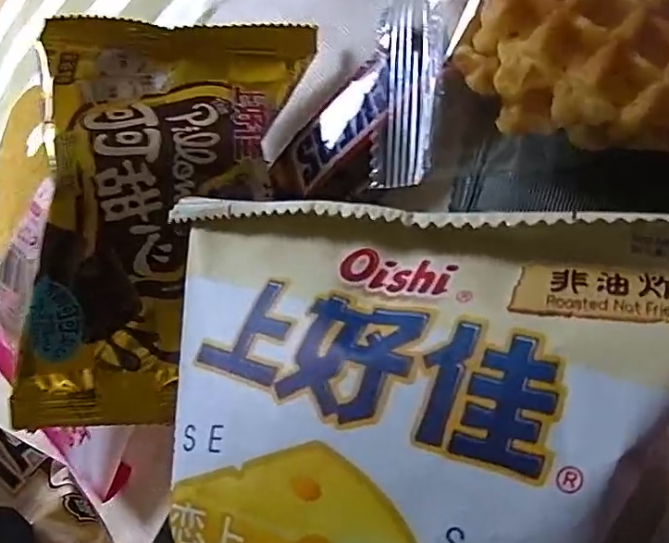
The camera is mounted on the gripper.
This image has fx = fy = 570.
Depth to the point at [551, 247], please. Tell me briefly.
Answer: From the lens, the point at [551, 247] is about 80 mm away.
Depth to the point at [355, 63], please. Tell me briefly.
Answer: From the lens, the point at [355, 63] is about 175 mm away.
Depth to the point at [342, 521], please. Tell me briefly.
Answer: From the lens, the point at [342, 521] is about 76 mm away.
